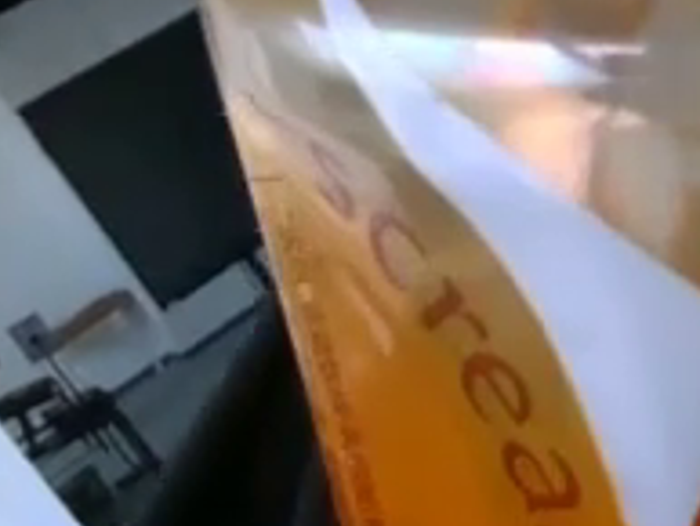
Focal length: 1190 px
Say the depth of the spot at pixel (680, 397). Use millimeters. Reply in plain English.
The depth of the spot at pixel (680, 397) is 65 mm.
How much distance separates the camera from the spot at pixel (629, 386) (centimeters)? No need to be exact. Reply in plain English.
Looking through the camera, the spot at pixel (629, 386) is about 7 cm away.
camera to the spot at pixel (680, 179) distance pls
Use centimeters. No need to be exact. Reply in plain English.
From the lens, the spot at pixel (680, 179) is about 6 cm away.
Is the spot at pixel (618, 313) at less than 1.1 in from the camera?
no
